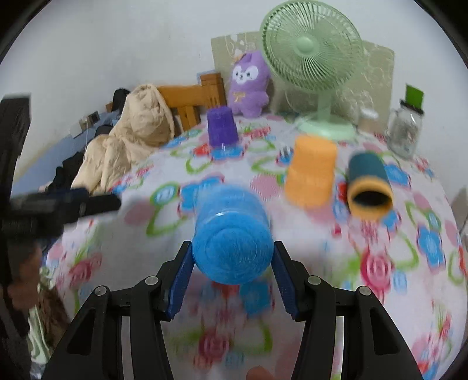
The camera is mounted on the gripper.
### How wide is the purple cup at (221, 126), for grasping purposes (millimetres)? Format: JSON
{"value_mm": 57}

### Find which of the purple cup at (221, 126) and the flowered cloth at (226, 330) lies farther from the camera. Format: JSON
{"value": "purple cup"}

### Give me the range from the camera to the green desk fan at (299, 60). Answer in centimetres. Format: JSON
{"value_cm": 24.7}

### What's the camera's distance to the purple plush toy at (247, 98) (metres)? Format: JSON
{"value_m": 0.460}

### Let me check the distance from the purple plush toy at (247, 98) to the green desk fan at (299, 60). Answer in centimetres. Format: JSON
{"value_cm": 23.0}

